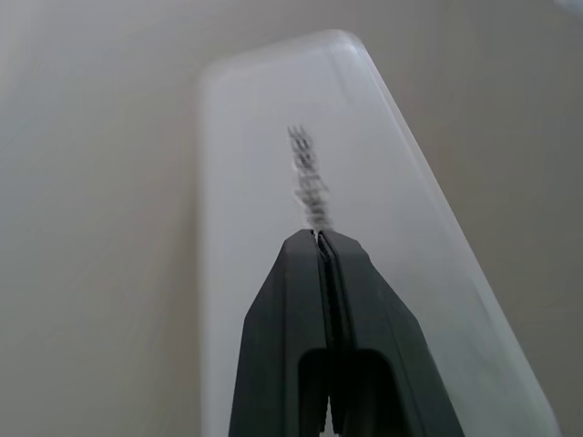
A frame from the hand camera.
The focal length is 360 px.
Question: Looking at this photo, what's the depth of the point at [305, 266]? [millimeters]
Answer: 72 millimeters.

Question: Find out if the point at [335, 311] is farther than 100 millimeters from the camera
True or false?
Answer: false

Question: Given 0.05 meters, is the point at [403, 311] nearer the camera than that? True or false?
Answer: false

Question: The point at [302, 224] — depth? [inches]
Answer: 4.2 inches, roughly.

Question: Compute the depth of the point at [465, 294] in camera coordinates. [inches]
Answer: Maybe 3.8 inches.

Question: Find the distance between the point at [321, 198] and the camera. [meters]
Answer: The point at [321, 198] sits about 0.110 meters away.

